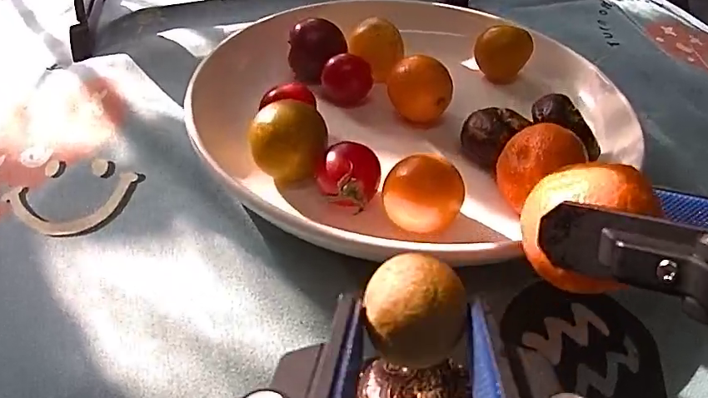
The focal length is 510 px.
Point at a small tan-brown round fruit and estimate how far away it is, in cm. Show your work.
Location: (414, 302)
Opposite edges: (415, 253), (415, 368)
Apparent span = 368 - 253 = 115 px
Actual span: about 2.8 cm
Distance from the camera = focal length * actual span / apparent span = 510 * 2.8 / 115 = 12.4 cm
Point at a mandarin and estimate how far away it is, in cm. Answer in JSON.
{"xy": [609, 186], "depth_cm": 14.7}
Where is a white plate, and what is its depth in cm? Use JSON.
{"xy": [229, 84], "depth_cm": 28.4}
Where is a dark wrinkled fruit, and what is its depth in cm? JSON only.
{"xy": [548, 110], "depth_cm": 25.7}
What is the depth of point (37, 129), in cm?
25.4
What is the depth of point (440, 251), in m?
0.184
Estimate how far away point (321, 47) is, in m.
0.306
